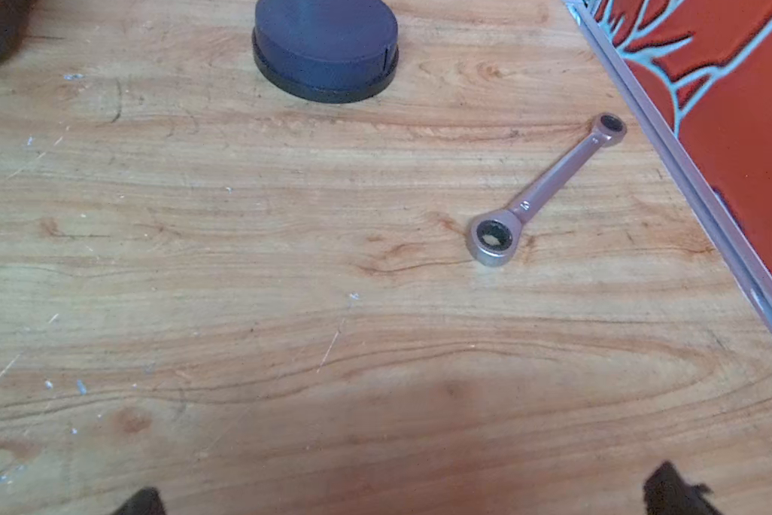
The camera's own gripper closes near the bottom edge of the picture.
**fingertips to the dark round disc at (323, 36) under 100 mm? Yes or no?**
No

